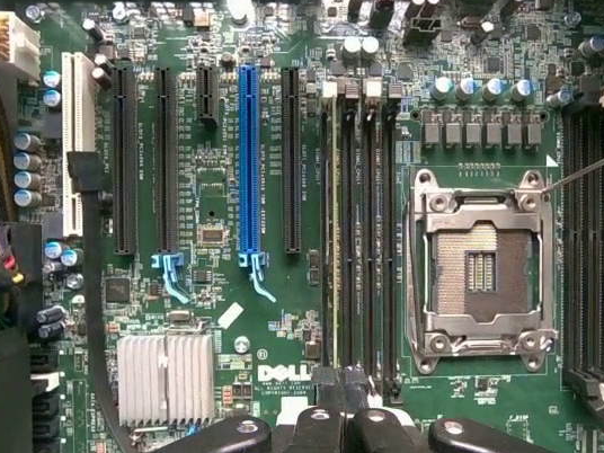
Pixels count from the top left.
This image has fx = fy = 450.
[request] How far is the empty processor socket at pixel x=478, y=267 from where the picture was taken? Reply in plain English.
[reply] I'd estimate 222 millimeters.
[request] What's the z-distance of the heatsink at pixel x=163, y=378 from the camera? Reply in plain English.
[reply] Looks like 213 millimeters.
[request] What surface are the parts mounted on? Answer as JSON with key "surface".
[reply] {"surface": "green circuit board"}
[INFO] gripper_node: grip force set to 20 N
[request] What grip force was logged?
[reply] 20 N
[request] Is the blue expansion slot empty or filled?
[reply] The blue expansion slot is empty.
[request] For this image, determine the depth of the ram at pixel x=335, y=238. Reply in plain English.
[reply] 214 millimeters or so.
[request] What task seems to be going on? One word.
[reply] Assembly
